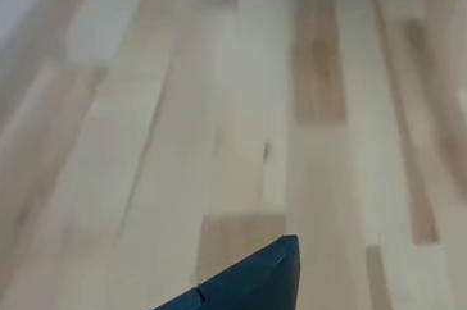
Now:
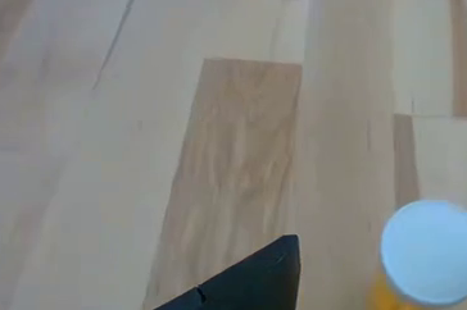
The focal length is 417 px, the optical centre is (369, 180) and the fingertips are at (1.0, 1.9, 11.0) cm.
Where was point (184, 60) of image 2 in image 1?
[185, 221]
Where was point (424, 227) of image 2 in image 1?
out of view
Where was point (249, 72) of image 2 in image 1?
[240, 224]
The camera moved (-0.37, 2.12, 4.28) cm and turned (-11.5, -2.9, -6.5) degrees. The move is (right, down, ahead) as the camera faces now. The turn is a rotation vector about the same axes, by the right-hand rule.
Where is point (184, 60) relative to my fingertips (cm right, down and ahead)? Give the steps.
Match in image 1: (185, 221)
Lens distortion: small
Without the rotation = (185, 221) rotated by (11.5, 2.9, 6.5) degrees = (210, 118)
Disparity in y = 118 - 60 = 58 px
Pixels from centre = 118 - 180 = -62 px
Depth = (focal length × move down - pixels from centre × move ahead) / disparity = (417 × 2.12 - (-62) × 4.28) / 58 = (884.04 - (-265.36)) / 58 = 1149.4 / 58 = 19.8 cm
Right of the camera ≈ -8.9 cm
Down from the camera ≈ -5.8 cm
Offset = (right, down, depth) - fingertips = (-8.9, -5.8, 19.8) - (1.0, 1.9, 11.0) = (-9.9, -7.7, 8.8) cm
Is that point where the fingertips would close? no
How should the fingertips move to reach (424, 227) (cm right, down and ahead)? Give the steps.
Match in image 1: out of view, so can't triangulate
Depth ≈ 10.2 cm
Right of the camera = (x - centre x) × depth / focal length = (424 - 369) × 10.2 / 417 = 1.3 cm
Down from the camera = (y - centre y) × depth / focal length = (227 - 180) × 10.2 / 417 = 1.1 cm
Offset = (right, down, depth) - fingertips = (1.3, 1.1, 10.2) - (1.0, 1.9, 11.0) = (0.3, -0.8, -0.8) cm
Is that point where the fingertips would close? yes
